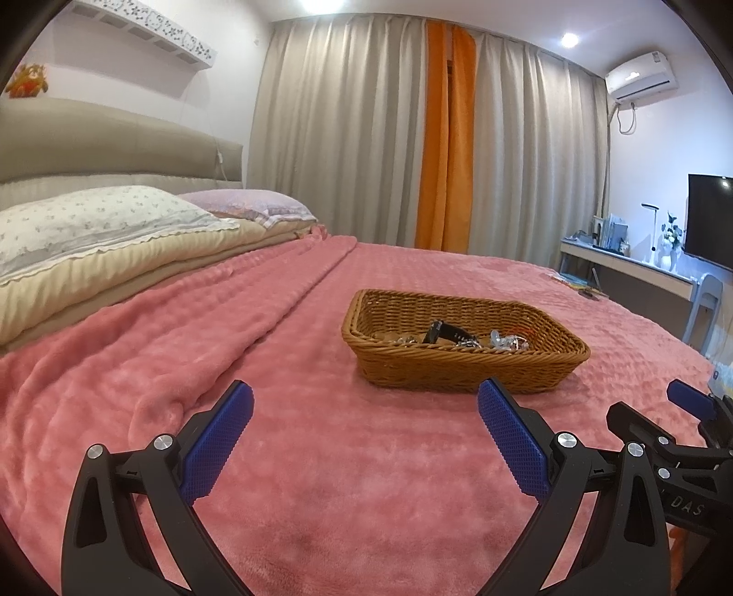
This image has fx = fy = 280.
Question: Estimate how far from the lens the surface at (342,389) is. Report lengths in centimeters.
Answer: 27.1 cm

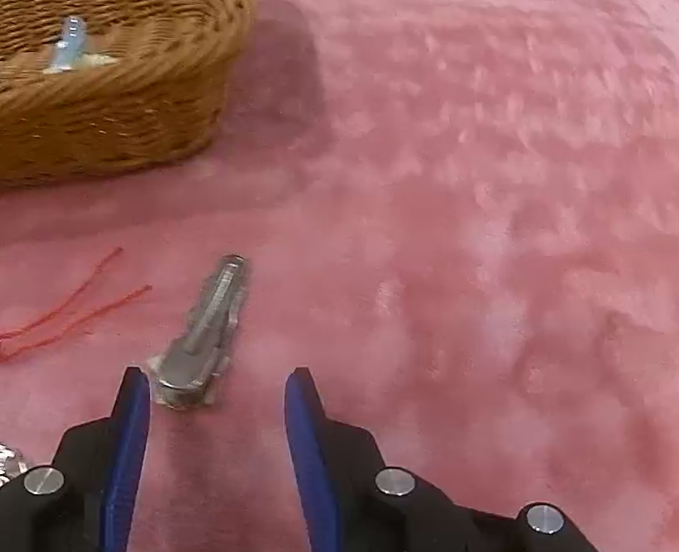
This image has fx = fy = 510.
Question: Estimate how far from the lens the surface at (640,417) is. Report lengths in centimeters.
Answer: 13.4 cm

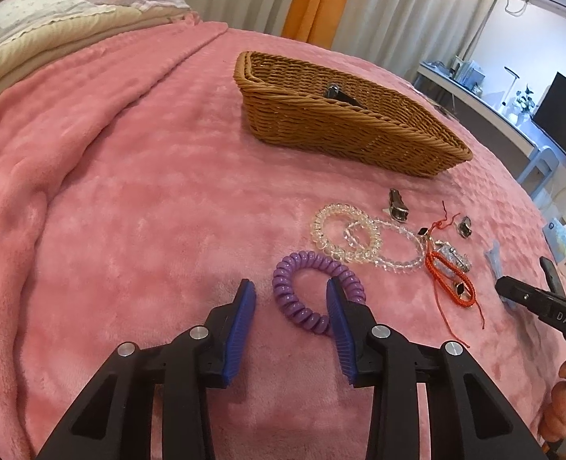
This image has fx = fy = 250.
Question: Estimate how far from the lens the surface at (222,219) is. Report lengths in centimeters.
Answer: 14.6 cm

